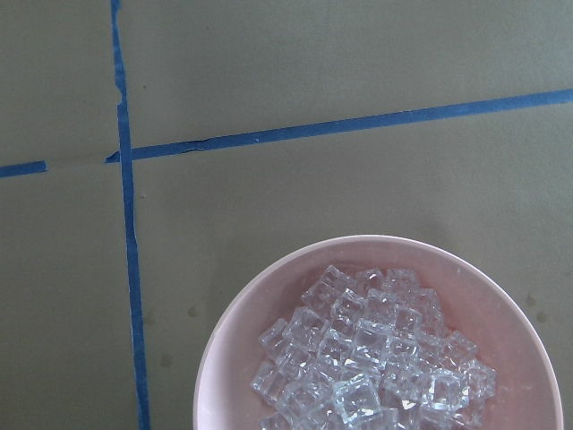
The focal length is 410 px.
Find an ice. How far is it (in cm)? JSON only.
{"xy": [354, 396], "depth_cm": 27.9}
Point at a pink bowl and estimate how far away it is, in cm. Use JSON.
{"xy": [478, 308], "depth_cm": 26.0}
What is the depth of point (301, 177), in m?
0.34
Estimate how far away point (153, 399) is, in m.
0.34
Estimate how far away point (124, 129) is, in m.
0.36
